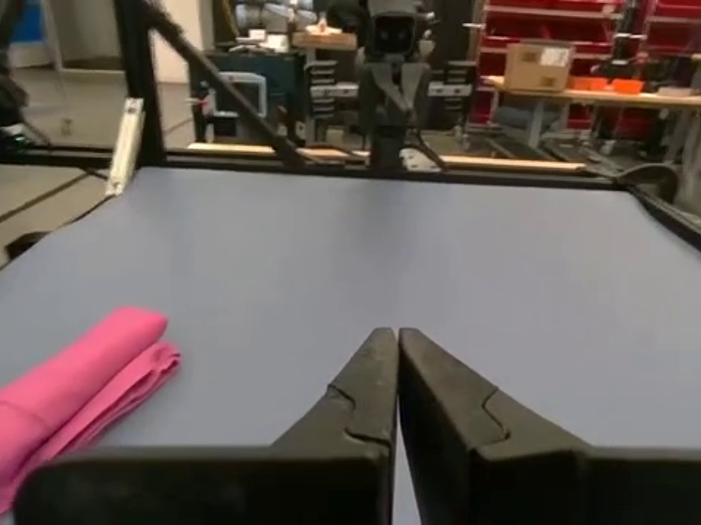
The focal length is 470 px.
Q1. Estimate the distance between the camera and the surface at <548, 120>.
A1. Estimated at 309.9 centimetres.

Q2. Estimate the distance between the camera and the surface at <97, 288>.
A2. Estimated at 40.9 centimetres.

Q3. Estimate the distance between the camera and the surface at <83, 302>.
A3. Estimated at 39.1 centimetres.

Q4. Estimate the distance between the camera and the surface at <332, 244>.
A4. Estimated at 50.2 centimetres.

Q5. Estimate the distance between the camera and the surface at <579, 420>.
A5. Estimated at 30.1 centimetres.

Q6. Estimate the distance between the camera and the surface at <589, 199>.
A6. Estimated at 66.2 centimetres.

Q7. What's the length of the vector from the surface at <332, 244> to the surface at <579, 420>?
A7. That's roughly 28.8 centimetres.

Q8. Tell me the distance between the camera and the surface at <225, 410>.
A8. Somewhere near 29.6 centimetres.

